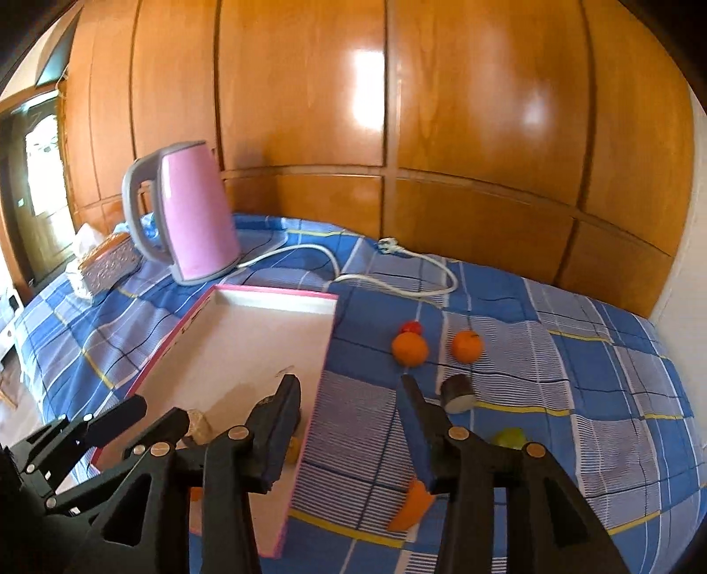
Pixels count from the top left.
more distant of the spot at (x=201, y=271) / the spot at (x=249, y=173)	the spot at (x=249, y=173)
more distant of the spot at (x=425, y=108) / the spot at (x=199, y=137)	the spot at (x=199, y=137)
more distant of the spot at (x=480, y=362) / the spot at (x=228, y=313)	the spot at (x=228, y=313)
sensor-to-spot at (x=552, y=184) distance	34.3 cm
